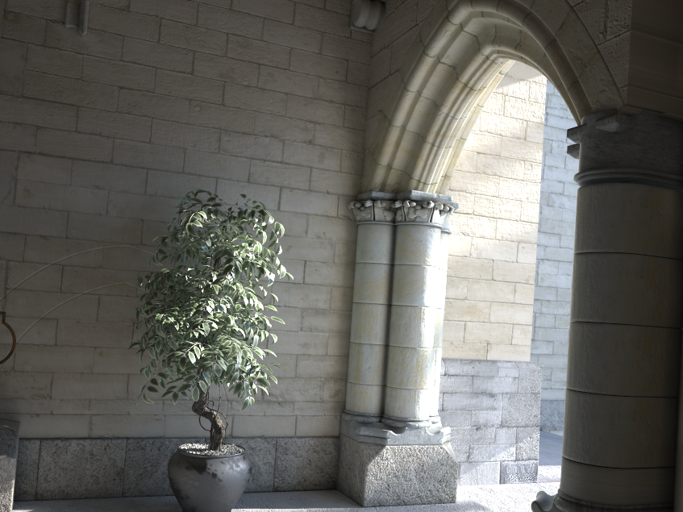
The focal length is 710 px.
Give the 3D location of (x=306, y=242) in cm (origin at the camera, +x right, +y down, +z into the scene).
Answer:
(-20, -8, 414)

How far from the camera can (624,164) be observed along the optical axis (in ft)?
7.67

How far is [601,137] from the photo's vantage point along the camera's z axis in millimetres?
2382

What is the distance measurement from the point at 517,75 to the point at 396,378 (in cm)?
222

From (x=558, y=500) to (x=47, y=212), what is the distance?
8.99ft

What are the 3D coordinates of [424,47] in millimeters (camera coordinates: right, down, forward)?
(428, -1072, 3716)

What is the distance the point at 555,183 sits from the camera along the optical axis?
285 inches

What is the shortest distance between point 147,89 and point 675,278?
9.07ft

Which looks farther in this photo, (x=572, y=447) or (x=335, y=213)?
(x=335, y=213)

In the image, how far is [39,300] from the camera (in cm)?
359

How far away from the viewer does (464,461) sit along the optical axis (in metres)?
4.43

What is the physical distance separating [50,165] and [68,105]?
324mm

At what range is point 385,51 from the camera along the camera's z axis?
4.15m

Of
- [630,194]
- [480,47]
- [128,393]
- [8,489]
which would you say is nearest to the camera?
[630,194]

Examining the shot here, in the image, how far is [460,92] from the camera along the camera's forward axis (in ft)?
12.2

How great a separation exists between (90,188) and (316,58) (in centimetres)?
148

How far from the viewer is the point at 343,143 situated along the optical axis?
4258mm

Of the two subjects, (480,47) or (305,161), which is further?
(305,161)

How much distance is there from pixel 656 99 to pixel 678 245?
19.4 inches

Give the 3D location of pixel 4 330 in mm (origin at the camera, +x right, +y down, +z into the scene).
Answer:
(-1646, 364, 3517)

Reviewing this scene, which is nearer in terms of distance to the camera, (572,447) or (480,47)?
(572,447)

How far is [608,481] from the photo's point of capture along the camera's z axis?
225 centimetres

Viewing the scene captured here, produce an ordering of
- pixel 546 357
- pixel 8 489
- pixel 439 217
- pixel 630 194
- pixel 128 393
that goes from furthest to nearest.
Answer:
pixel 546 357 > pixel 439 217 > pixel 128 393 > pixel 8 489 > pixel 630 194
